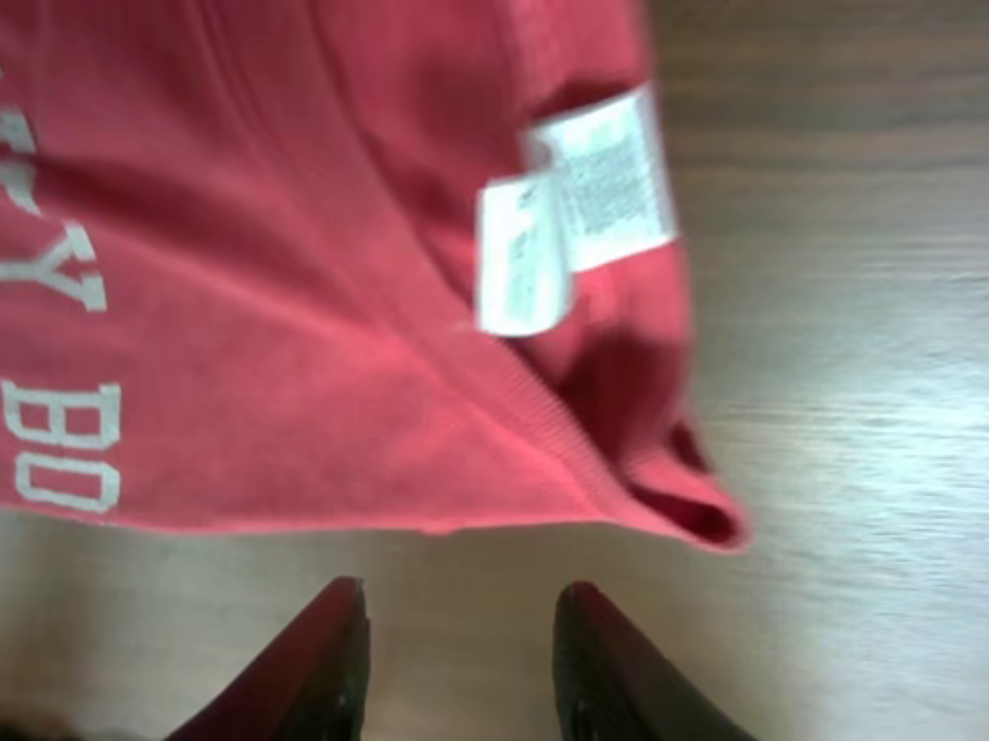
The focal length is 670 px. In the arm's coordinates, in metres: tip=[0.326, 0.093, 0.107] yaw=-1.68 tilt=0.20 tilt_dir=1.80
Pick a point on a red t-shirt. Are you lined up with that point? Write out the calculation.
Red t-shirt: at (143, 192)
Spot straight below the gripper: (530, 329)
Offset right in the image ≈ -0.111 m
Offset up in the image ≈ 0.030 m
Image right, in the arm's axes = (cos(yaw), sin(yaw)) = (cos(-1.68), sin(-1.68)) = (-0.109, -0.994)
Image up, in the arm's axes = (-sin(yaw), cos(yaw)) = (0.994, -0.109)
Move = offset right * image right + offset up * image up = -0.111 * (-0.109, -0.994) + 0.030 * (0.994, -0.109) = (0.042, 0.107) m
Target = tip + move = (0.326, 0.093) + (0.042, 0.107) = (0.368, 0.200) m
Distance to move = sqrt(0.042^2 + 0.107^2) = 0.115 m
Lined up (within 0.02 m)? 0.115 >= 0.02, so no
